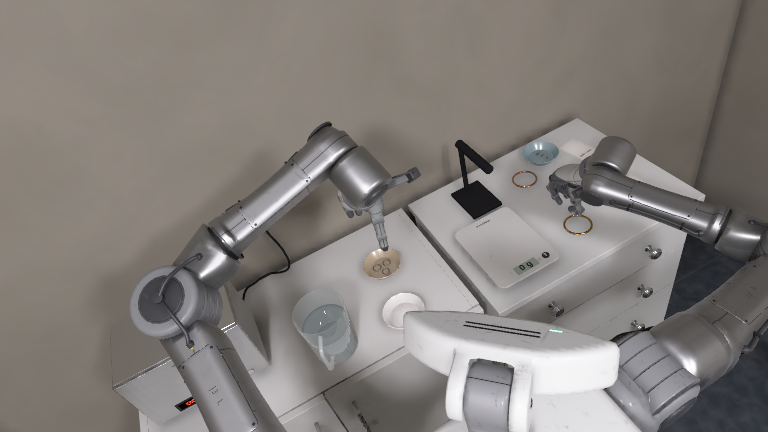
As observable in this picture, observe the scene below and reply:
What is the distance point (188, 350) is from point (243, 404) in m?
0.109

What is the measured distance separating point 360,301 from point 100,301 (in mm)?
626

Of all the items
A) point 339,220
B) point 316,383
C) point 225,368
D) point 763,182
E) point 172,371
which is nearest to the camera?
point 225,368

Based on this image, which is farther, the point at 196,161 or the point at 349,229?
the point at 349,229

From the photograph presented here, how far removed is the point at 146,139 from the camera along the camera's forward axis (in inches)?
41.02

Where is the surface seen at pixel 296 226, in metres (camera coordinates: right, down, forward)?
(-0.233, 0.028, 1.340)

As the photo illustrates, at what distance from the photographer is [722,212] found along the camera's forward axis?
88.5cm

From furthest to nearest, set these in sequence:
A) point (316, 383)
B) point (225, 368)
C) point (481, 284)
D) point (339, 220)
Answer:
point (339, 220)
point (481, 284)
point (316, 383)
point (225, 368)

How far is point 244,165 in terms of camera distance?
117.2 centimetres

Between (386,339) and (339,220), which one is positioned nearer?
(386,339)

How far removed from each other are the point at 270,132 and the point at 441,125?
1.527 ft

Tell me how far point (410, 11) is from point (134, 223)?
784mm

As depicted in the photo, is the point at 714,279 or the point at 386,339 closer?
the point at 386,339

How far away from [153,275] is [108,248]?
0.527 metres

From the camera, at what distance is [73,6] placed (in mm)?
862

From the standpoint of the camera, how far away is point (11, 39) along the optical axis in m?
0.851

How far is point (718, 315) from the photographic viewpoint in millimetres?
722

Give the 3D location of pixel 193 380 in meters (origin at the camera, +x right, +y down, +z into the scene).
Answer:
(-0.253, 0.218, 0.668)

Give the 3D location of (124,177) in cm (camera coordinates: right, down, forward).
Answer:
(-55.0, -8.2, 106.7)

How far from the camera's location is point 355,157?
761 mm

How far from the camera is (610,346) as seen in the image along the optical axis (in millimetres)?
454

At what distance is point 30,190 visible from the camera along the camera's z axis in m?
1.001

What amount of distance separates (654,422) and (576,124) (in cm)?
107.4
